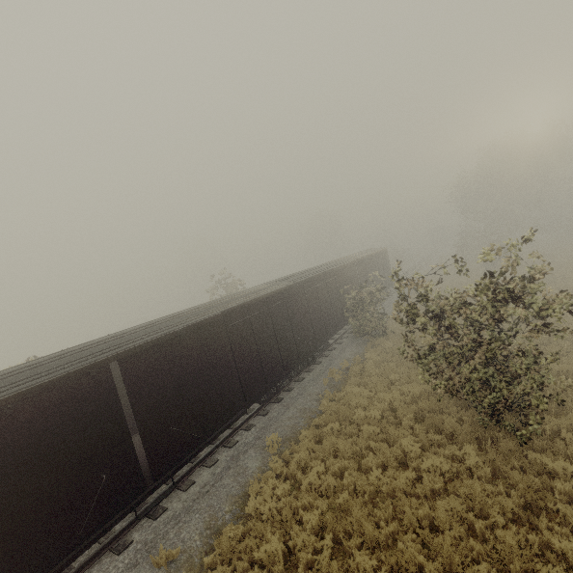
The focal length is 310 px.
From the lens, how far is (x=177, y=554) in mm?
7151

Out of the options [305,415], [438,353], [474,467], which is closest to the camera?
[474,467]

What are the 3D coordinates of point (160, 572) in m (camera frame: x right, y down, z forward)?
(-2.86, 6.51, 6.85)

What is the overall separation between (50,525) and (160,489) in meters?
3.94

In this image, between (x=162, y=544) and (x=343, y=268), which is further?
(x=343, y=268)

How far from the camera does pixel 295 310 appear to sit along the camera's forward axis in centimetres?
1471

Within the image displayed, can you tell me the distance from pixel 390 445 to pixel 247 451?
4.82m

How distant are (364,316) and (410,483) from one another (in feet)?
35.6

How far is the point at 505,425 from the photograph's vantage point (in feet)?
26.8

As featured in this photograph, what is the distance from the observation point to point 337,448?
10.6m

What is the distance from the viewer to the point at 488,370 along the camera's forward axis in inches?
341

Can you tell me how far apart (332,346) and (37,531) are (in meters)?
15.7

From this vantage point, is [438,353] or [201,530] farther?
[438,353]

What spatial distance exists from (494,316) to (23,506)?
1096 centimetres

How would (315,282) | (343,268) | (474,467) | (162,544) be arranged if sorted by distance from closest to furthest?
(162,544) < (474,467) < (315,282) < (343,268)

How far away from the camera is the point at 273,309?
43.4 feet

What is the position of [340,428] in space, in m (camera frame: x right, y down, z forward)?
(1.92, 5.15, 11.09)

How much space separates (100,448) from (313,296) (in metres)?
11.4

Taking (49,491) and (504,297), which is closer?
(49,491)

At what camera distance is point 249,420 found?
487 inches

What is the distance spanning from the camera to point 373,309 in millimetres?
19013
